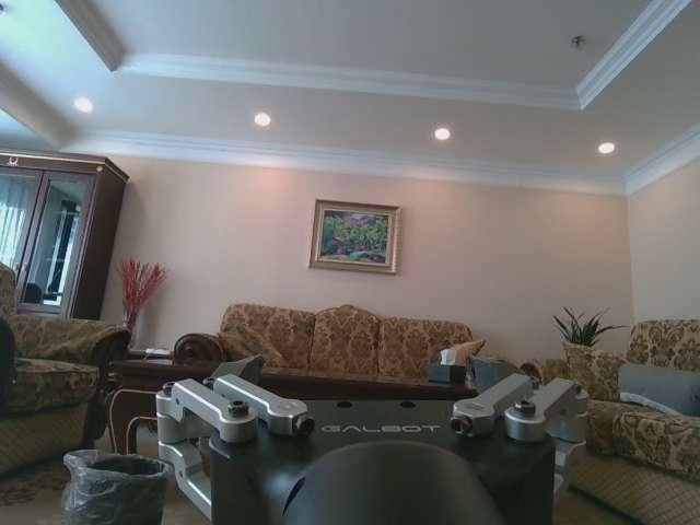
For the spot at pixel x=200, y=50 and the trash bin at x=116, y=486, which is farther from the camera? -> the spot at pixel x=200, y=50
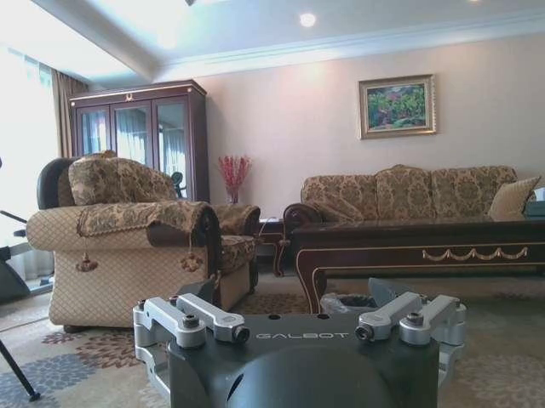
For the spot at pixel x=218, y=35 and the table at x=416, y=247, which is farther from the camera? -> the spot at pixel x=218, y=35
